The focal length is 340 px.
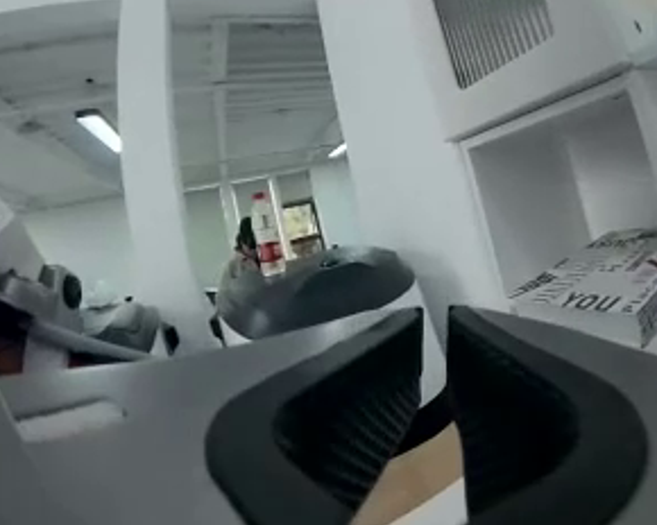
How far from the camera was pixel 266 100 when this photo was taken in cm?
314.5

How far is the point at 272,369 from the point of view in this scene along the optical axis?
87 mm

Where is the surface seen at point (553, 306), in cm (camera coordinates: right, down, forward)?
(24.6, 6.5, 34.4)

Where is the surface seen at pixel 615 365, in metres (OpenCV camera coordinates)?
(0.061, 0.029, 0.063)

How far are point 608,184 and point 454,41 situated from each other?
383mm

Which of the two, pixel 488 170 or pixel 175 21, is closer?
pixel 488 170

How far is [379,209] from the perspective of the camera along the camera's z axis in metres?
1.411

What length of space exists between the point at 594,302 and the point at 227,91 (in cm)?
315.6

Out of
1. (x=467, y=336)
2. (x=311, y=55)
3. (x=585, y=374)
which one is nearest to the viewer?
(x=585, y=374)

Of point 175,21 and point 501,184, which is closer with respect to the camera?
point 501,184

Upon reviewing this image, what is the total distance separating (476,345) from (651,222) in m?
0.588

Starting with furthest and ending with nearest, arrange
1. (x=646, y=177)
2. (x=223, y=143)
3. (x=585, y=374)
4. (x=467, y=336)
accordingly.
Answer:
1. (x=223, y=143)
2. (x=646, y=177)
3. (x=467, y=336)
4. (x=585, y=374)

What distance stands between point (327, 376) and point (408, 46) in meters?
1.089

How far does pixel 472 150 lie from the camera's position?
46.9 cm

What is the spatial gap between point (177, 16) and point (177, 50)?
47.4cm

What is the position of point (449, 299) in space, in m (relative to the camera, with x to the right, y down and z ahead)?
(0.385, 0.136, 1.111)

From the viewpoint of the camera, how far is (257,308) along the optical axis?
914mm

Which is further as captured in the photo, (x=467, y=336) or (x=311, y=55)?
(x=311, y=55)

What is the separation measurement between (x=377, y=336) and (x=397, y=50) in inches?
44.62

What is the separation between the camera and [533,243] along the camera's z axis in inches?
19.49

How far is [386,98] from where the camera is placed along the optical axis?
111.7 centimetres

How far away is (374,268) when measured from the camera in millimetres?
917

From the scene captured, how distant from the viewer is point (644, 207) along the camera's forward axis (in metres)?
0.414
